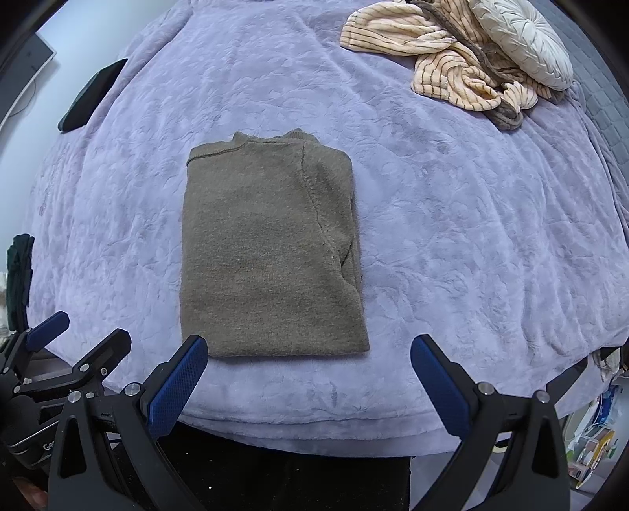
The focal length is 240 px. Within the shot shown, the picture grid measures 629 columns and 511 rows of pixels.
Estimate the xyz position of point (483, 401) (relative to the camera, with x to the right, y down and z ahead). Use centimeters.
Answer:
(5.6, 4.3, 5.3)

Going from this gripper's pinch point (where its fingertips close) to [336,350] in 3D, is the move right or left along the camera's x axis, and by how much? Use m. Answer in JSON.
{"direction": "right", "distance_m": 0.024}

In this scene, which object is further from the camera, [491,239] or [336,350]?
[491,239]

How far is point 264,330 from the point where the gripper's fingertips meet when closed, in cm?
9.9

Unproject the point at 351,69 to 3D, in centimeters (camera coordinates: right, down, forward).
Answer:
(8.2, -36.9, 33.5)

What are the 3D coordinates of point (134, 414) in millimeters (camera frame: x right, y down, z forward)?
(-53, 45, 49)

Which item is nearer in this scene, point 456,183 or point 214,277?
point 214,277

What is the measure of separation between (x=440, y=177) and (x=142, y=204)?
0.440 m

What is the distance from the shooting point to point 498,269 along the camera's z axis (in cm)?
25.0

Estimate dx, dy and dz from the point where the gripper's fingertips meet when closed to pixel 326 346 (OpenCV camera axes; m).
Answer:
(0.015, 0.035, 0.081)

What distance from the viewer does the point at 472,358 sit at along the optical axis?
0.224m

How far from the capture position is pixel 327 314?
21.4cm

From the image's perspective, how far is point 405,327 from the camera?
244 millimetres

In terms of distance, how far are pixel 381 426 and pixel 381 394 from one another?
4.8 cm

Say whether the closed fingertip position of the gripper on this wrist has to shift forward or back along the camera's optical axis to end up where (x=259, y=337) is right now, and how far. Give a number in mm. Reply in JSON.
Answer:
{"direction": "forward", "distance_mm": 85}

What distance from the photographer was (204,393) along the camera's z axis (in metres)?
0.231

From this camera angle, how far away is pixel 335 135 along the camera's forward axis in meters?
0.304

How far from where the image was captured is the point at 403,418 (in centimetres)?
22.8

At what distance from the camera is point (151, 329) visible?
0.828 feet

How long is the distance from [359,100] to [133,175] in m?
0.400

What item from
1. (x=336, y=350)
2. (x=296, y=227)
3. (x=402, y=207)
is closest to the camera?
(x=336, y=350)

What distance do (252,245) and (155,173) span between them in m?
0.241

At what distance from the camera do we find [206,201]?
25.7 cm

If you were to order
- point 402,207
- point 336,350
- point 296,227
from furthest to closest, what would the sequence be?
point 402,207 > point 296,227 > point 336,350

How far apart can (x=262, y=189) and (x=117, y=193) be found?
0.959 feet

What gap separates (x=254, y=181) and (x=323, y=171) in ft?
0.265

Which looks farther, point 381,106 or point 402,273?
point 381,106
